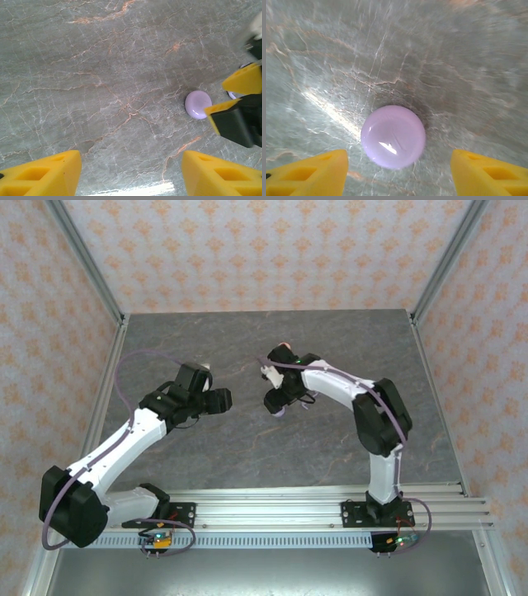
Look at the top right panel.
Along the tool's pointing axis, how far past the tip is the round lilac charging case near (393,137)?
2.2 cm
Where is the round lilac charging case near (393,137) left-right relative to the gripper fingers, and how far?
Left 0.4 cm
